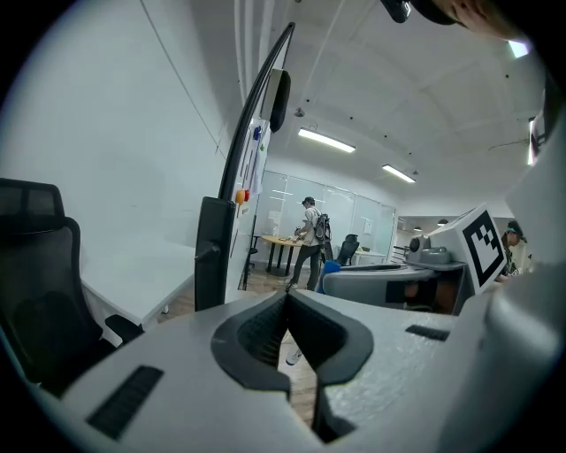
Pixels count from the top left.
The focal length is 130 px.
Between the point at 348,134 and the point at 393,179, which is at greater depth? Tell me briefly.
Farther: the point at 393,179

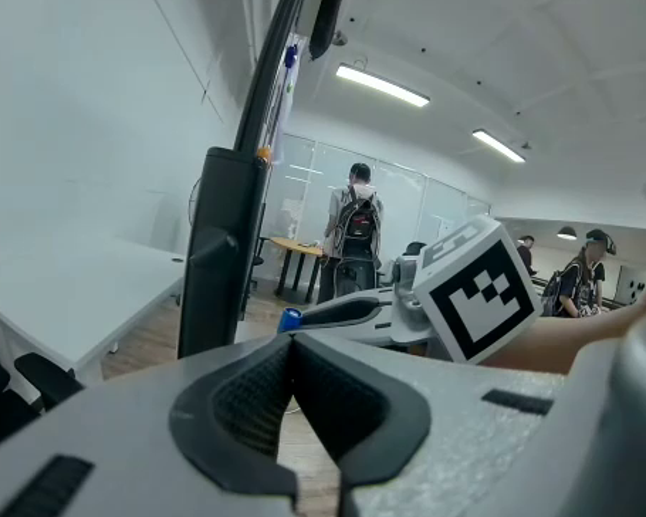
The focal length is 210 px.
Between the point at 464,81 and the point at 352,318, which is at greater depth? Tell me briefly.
Farther: the point at 464,81

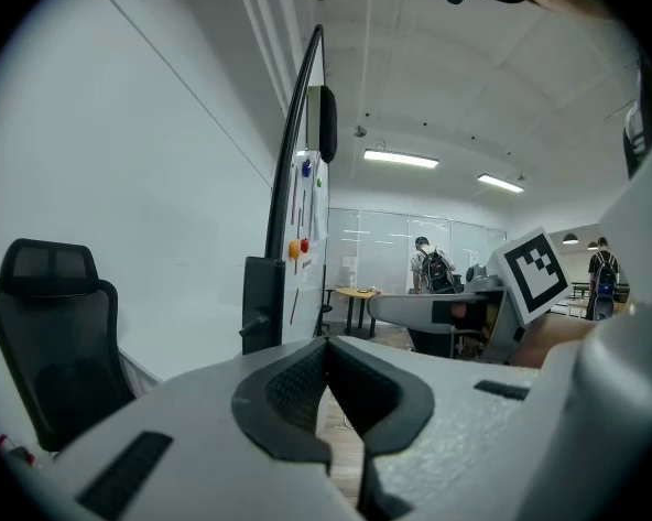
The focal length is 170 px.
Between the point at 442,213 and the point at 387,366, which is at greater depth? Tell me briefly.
Farther: the point at 442,213

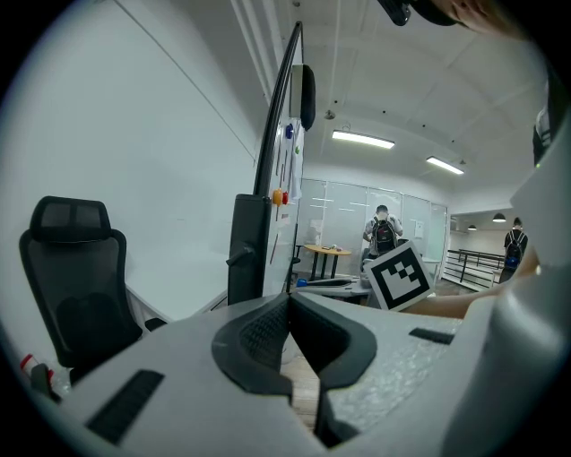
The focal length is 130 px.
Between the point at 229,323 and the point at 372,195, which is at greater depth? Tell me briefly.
Farther: the point at 372,195

